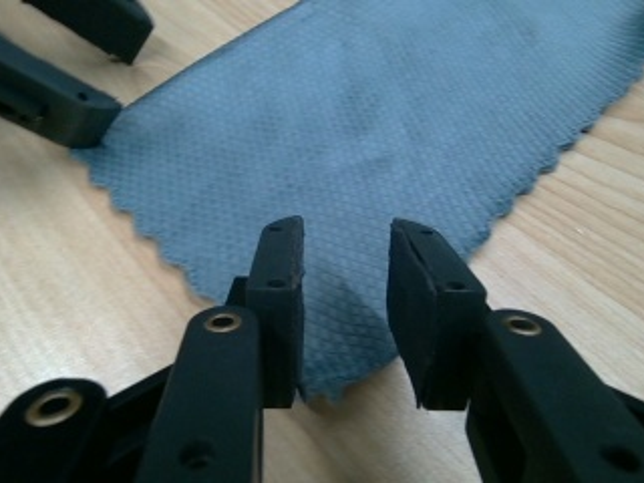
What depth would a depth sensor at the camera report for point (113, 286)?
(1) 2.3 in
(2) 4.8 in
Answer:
2
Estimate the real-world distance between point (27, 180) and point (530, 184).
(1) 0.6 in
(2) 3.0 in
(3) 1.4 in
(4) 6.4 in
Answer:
4
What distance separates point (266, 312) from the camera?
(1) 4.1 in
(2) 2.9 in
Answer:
2
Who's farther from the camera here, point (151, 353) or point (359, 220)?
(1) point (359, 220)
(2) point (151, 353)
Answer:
1
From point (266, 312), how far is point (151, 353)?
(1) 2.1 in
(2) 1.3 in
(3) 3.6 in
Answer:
1
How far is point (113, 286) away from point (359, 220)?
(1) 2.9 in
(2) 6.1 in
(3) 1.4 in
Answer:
1
